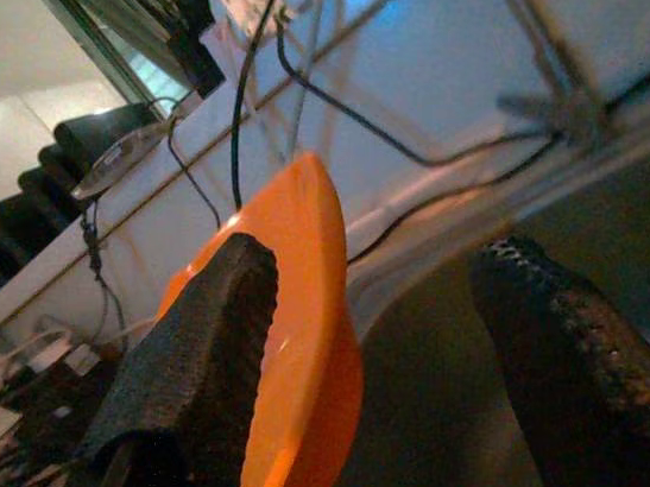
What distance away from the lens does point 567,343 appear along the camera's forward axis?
2.64 inches

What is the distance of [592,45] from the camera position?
1.287 ft

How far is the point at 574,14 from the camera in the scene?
38.4 centimetres

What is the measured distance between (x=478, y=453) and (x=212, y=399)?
15.48 inches

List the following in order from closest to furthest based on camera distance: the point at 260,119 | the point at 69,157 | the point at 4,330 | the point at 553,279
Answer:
the point at 553,279 < the point at 260,119 < the point at 69,157 < the point at 4,330

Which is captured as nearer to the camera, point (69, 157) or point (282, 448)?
point (282, 448)

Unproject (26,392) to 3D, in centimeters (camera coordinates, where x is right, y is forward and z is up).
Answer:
(-40.2, 65.3, -20.1)

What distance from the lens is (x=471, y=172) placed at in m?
0.452

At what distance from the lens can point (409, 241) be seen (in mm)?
465

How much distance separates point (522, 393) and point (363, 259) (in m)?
0.437

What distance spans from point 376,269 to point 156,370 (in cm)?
41.0

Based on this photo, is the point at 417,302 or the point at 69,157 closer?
the point at 417,302

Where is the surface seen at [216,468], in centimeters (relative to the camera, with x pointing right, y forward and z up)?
(-1.5, 6.5, -3.0)

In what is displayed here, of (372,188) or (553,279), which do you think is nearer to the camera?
(553,279)

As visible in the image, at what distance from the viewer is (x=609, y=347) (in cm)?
6.3

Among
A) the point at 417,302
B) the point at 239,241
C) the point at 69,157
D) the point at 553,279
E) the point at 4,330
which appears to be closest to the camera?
the point at 553,279

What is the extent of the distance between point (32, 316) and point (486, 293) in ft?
2.703

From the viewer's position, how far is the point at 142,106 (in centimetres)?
75.1

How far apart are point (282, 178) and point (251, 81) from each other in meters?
0.281

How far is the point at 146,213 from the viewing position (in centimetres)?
58.6

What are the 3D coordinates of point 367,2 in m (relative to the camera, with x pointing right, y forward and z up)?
(0.037, 0.406, 0.211)

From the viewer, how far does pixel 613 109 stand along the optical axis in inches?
15.40

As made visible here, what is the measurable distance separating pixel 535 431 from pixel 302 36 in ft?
1.354
